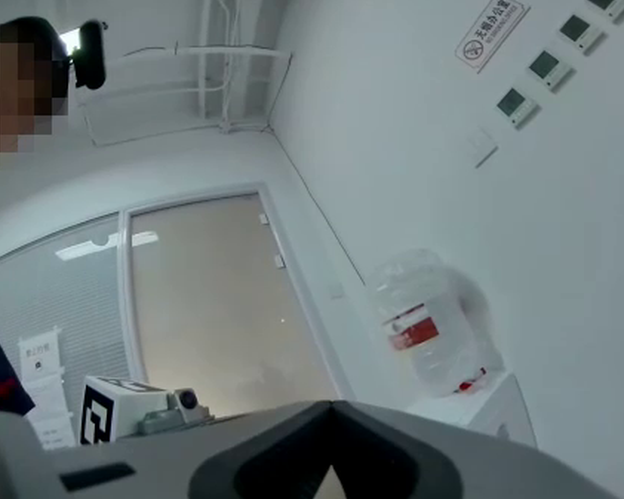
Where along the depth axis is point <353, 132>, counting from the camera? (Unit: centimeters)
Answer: Looks like 96.9 cm.
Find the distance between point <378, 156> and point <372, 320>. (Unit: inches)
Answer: Close to 29.8 in.
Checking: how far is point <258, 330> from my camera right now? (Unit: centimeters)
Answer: I'd estimate 107.6 cm.
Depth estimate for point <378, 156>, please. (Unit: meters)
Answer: 0.864 m from the camera.
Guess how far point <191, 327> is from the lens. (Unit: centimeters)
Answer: It's 102.4 cm away.
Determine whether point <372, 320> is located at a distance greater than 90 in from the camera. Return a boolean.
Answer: false
